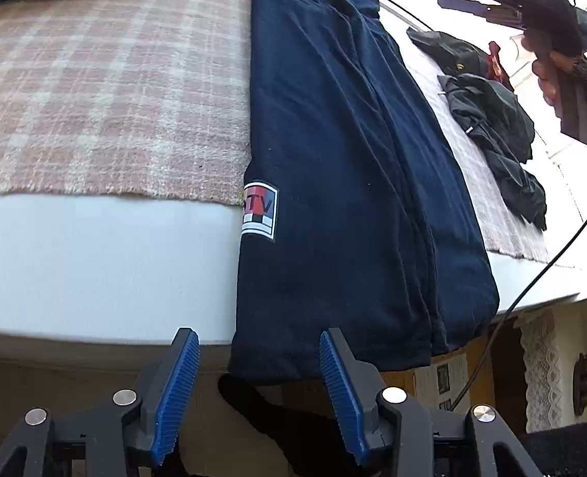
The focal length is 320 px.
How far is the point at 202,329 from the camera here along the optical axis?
0.137 meters

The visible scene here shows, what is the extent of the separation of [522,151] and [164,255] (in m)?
0.674

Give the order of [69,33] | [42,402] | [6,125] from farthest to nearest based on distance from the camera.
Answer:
[42,402] > [69,33] > [6,125]

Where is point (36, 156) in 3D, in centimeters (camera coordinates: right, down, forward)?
(-13.7, -4.6, 12.4)

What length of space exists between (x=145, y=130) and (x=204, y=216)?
0.217 ft

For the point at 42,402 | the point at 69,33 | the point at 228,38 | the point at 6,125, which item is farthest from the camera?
the point at 42,402

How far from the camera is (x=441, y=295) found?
217mm

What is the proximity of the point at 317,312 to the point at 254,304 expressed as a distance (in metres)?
0.035

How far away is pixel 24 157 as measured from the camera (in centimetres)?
12.0

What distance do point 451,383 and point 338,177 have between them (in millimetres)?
867

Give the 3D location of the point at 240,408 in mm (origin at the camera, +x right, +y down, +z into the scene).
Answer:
(-145, 491, 811)

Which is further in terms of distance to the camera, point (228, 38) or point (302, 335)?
point (228, 38)

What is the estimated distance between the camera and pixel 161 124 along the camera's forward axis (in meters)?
0.172

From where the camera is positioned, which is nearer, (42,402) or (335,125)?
(335,125)

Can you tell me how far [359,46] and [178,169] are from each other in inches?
11.65

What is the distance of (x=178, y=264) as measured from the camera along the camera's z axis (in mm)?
145

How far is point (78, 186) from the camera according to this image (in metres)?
0.132

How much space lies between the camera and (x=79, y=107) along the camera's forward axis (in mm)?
148

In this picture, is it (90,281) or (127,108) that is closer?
(90,281)

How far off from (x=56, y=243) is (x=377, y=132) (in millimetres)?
248

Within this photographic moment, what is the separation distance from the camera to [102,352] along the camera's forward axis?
0.399 ft

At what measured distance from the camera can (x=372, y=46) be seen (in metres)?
0.345

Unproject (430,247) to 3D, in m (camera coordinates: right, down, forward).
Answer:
(0.103, 0.006, 0.221)
